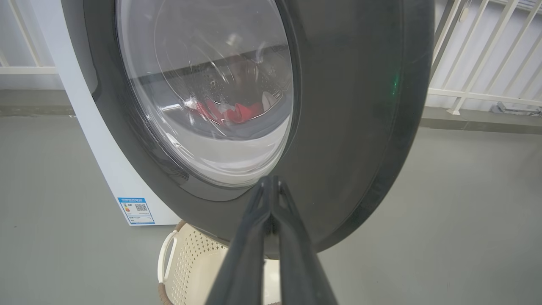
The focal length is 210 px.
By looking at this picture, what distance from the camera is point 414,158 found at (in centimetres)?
110.1

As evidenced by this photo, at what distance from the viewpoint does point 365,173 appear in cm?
15.3

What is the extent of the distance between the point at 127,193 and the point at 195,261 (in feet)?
0.829

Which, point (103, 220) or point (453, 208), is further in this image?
point (453, 208)

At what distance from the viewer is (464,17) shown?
120.4 centimetres

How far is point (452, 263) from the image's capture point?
61.7 centimetres

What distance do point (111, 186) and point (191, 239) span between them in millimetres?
241

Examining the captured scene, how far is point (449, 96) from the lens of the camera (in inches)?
59.90

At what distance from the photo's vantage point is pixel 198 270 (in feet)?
1.772

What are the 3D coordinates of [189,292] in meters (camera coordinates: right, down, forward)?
(-0.202, 0.312, 0.492)

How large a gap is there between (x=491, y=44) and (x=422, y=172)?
1.105m

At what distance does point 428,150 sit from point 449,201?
1.494 ft

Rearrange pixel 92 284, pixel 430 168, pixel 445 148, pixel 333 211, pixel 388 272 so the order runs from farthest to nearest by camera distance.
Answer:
pixel 445 148 > pixel 430 168 > pixel 388 272 > pixel 92 284 > pixel 333 211

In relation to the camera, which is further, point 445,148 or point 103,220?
point 445,148

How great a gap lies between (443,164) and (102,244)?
151.7cm

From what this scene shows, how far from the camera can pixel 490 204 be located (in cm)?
84.9

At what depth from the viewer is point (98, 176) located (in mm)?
800

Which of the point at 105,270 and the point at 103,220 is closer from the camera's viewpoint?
the point at 105,270

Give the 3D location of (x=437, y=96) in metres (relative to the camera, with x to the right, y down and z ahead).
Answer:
(1.266, -0.517, 1.548)

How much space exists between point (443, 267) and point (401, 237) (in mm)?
134

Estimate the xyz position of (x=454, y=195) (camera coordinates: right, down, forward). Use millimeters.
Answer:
(797, 140, 879)

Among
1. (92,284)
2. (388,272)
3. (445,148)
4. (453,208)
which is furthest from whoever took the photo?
(445,148)

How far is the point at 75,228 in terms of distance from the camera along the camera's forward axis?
609 mm
